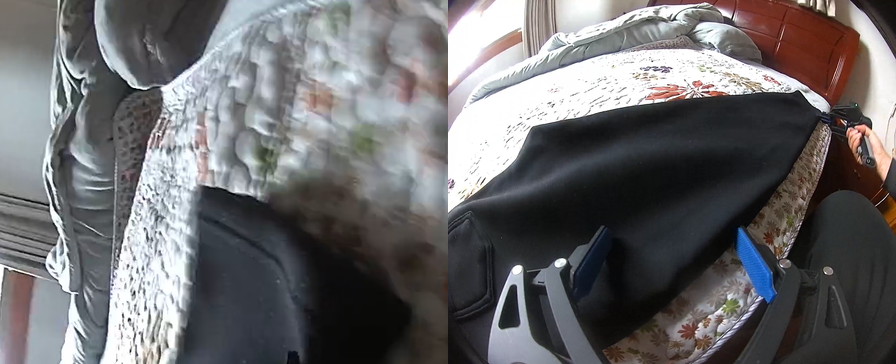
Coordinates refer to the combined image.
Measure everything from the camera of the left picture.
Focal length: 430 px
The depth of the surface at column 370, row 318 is 10.2 cm.
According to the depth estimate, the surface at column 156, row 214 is 46.5 cm from the camera.
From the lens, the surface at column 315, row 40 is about 18.3 cm away.
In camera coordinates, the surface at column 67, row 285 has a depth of 109.2 cm.
